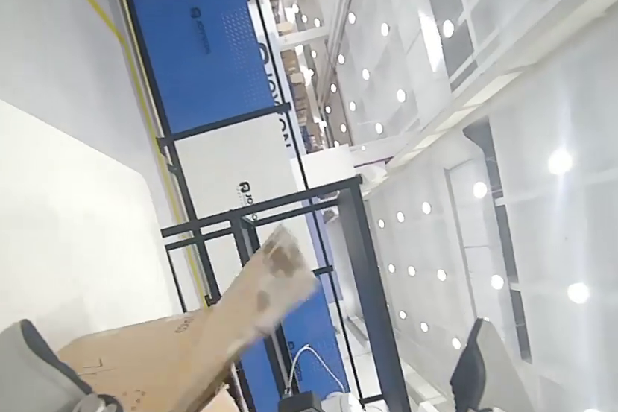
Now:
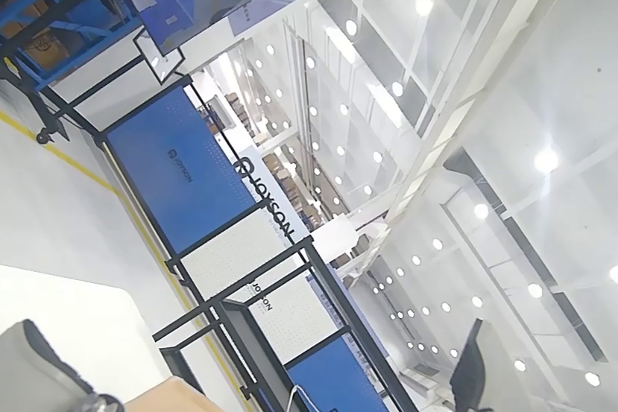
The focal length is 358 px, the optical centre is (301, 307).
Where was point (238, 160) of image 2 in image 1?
[258, 46]
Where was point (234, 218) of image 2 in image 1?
[244, 115]
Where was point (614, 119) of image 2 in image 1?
out of view
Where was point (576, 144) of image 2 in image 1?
[594, 156]
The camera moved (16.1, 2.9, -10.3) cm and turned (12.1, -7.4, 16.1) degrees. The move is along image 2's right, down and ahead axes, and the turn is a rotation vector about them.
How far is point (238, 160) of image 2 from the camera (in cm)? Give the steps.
Same point in image 1: (258, 46)
Lens distortion: too large to triangulate
Depth by eye ≈ 340.6 cm
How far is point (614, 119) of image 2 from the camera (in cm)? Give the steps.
Same point in image 1: out of view, so can't triangulate
Depth by eye ≈ 343.9 cm
